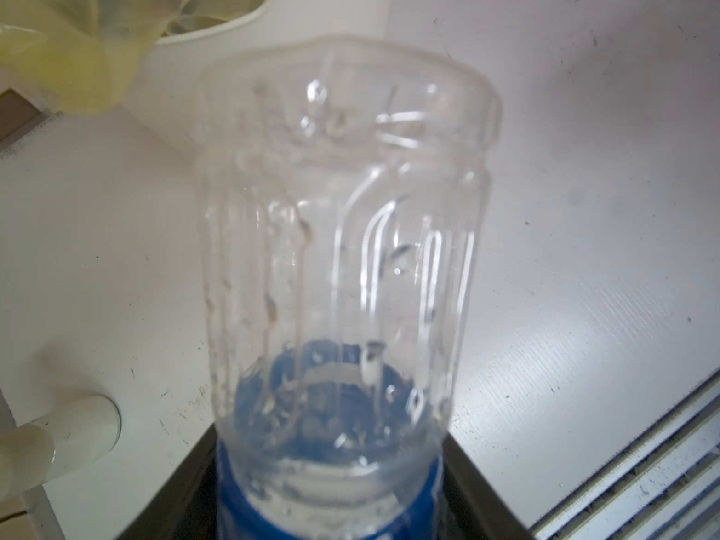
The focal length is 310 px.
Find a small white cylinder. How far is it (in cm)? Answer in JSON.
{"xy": [62, 441], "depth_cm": 28.6}
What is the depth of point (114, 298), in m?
0.373
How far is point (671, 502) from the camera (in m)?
0.299
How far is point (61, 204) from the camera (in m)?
0.397
